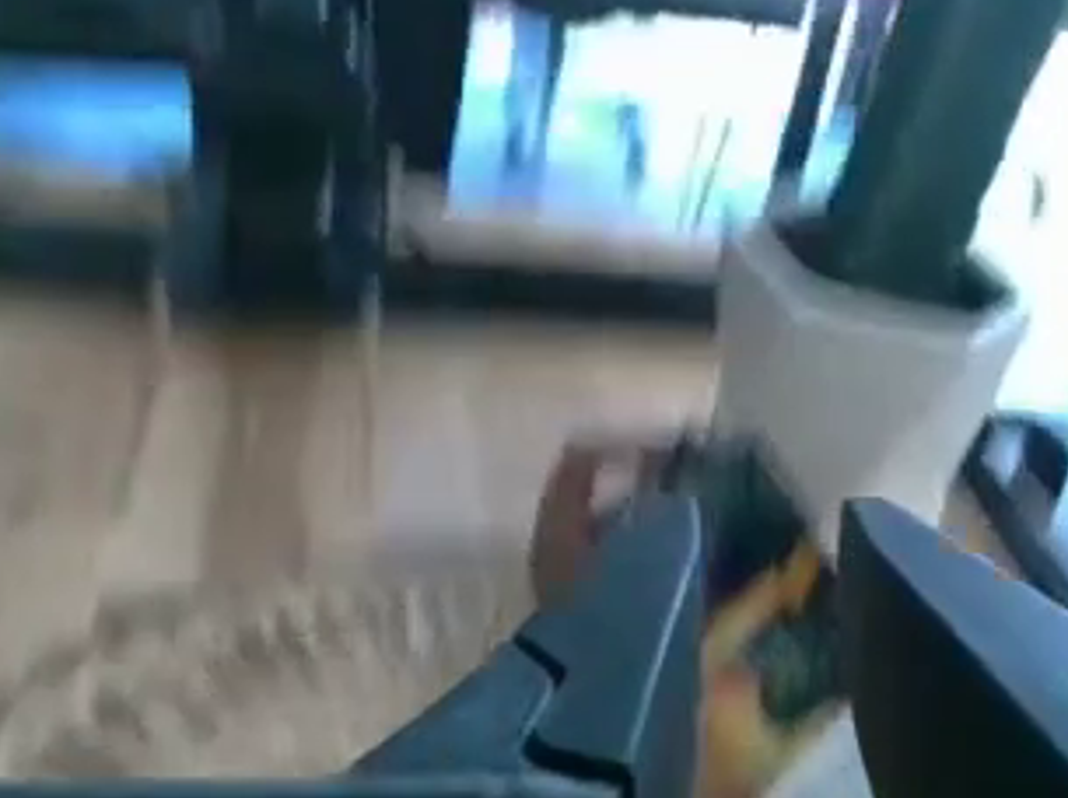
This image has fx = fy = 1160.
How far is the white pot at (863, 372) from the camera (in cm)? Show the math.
Real size ≈ 11.8 cm
Edges: (722, 367), (978, 426)
Apparent size = √((978 - 722)² + (426 - 367)²) = 263 px
Distance = focal length × real size / apparent size = 1160 × 11.8 / 263 = 52.0 cm
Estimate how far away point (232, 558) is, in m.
0.438
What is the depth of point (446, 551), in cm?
46.7
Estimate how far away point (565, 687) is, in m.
0.069
